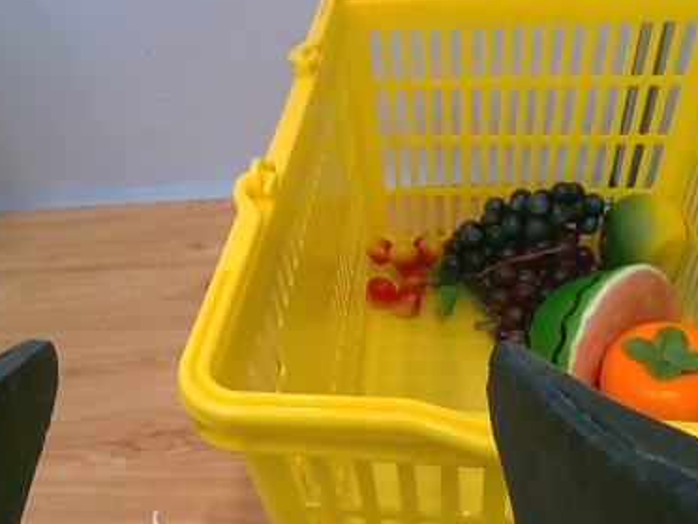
Of the pair the yellow-green fruit at [644, 228] and the basket at [325, 421], the one farther out is the yellow-green fruit.
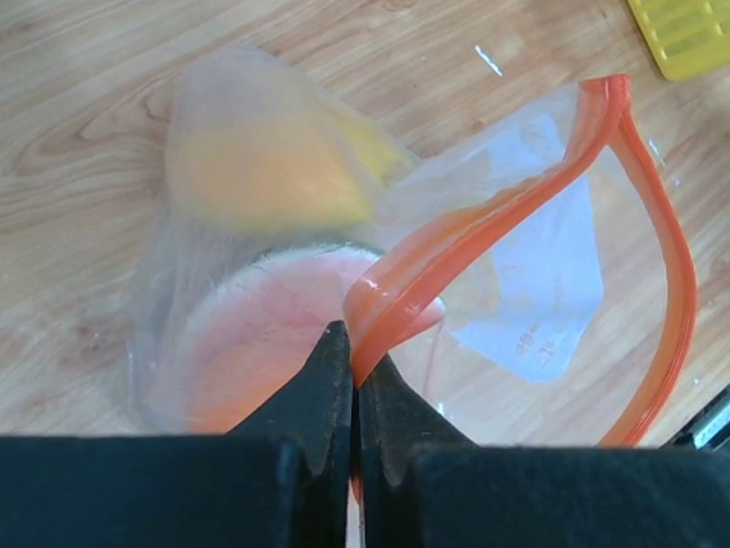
Of the pair pixel [447, 343] and pixel [76, 277], the one farther out is pixel [447, 343].
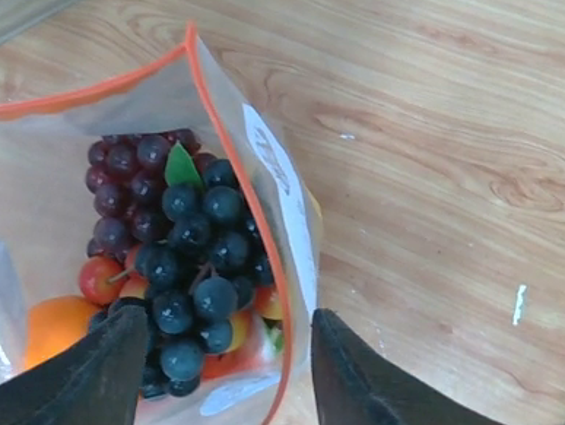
Of the pair the orange persimmon at [56, 326] and pixel [551, 143], the one farther out is pixel [551, 143].
